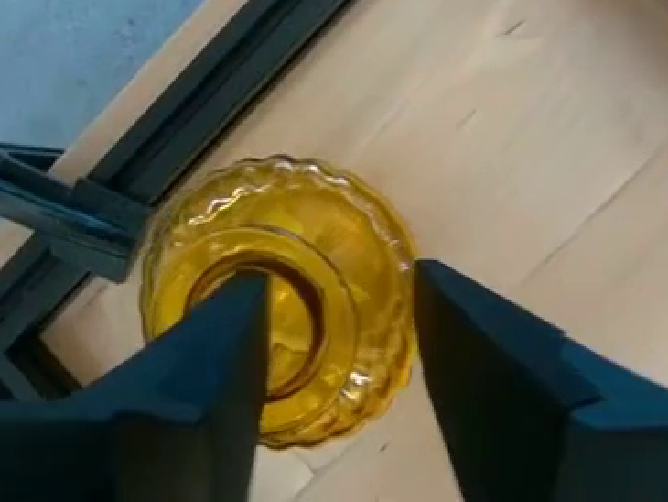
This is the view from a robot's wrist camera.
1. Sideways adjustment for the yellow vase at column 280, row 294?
Estimate: 0.4 inches to the left.
